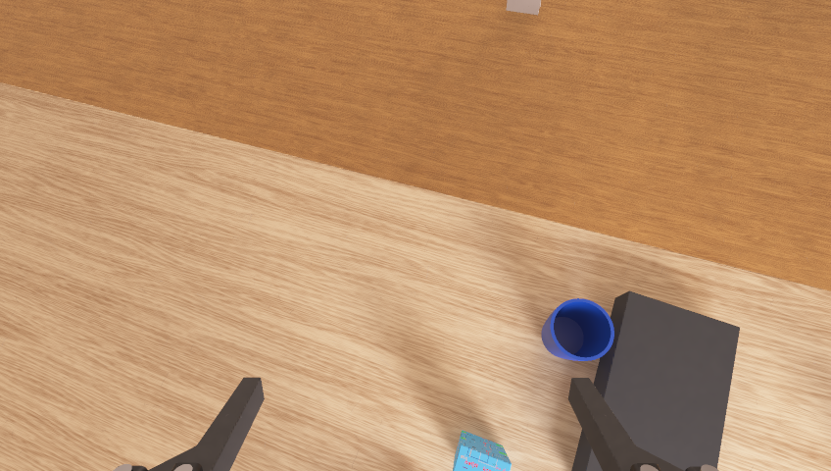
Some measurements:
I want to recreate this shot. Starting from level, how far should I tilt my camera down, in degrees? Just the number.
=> 70
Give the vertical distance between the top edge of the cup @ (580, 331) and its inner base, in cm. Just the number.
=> 8.8
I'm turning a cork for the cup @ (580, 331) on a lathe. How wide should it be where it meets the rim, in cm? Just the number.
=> 6.1
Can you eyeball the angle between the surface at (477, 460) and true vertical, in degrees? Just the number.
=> 90
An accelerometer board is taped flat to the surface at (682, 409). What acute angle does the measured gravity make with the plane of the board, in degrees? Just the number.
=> 90
